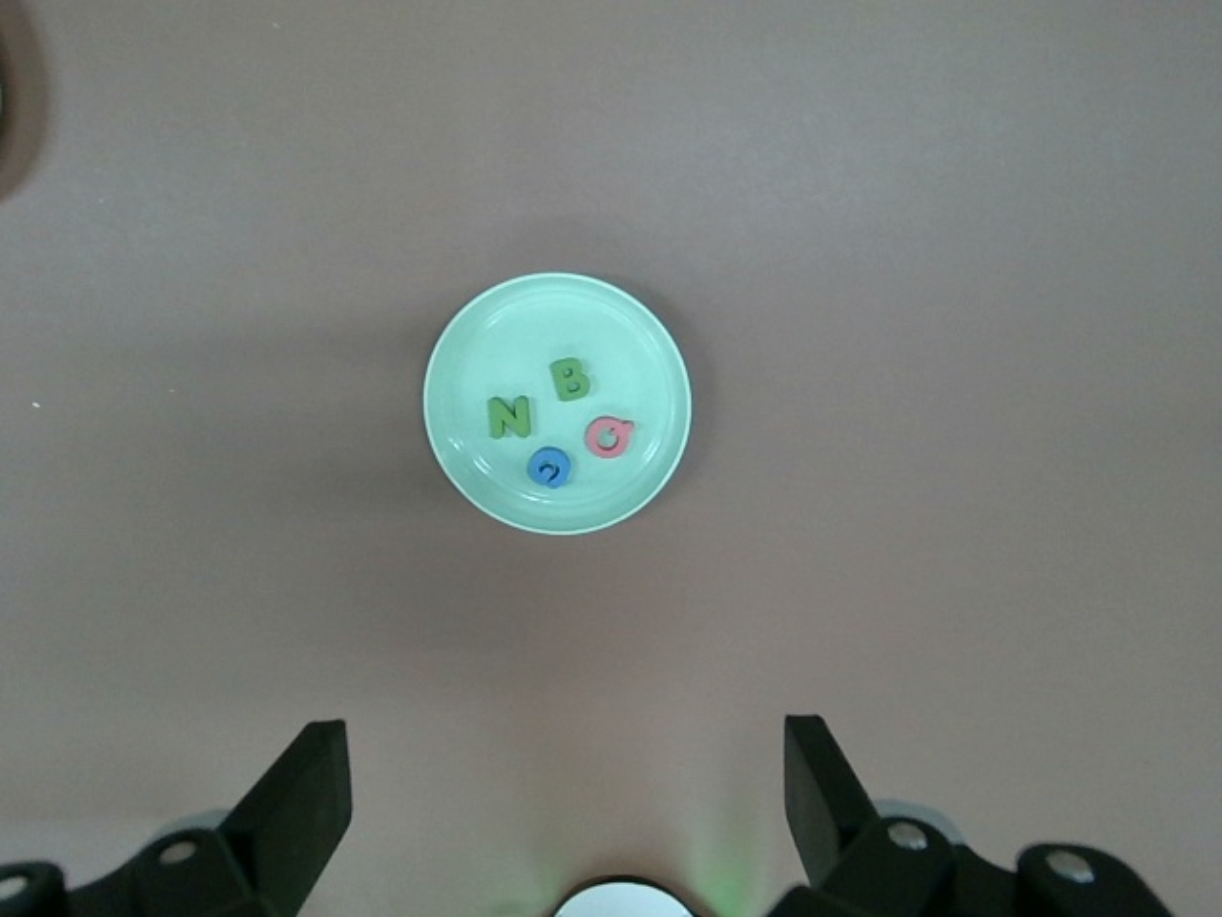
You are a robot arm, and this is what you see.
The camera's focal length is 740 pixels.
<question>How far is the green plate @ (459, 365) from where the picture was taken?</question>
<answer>approx. 55.6 centimetres</answer>
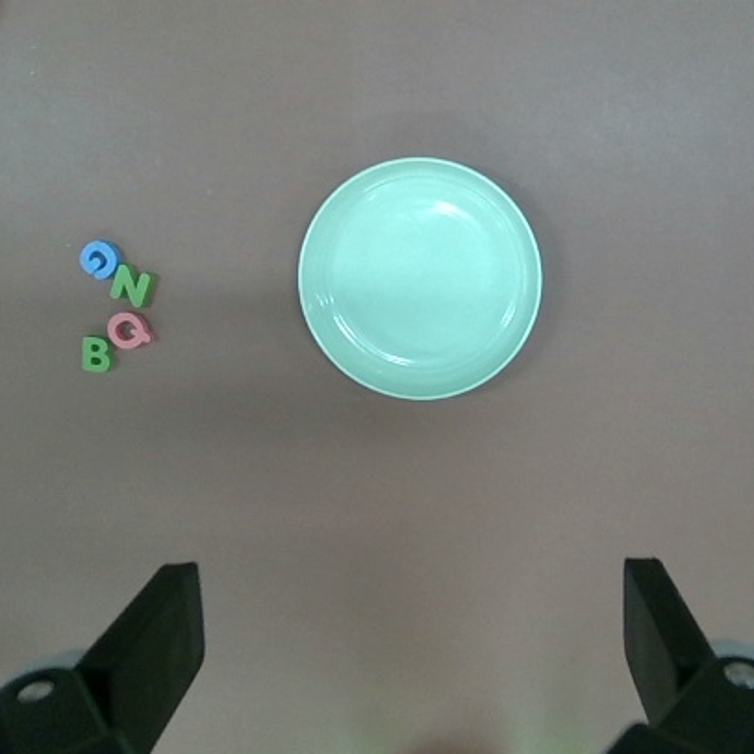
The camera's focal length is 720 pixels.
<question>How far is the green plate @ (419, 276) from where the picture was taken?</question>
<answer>approx. 60.5 centimetres</answer>
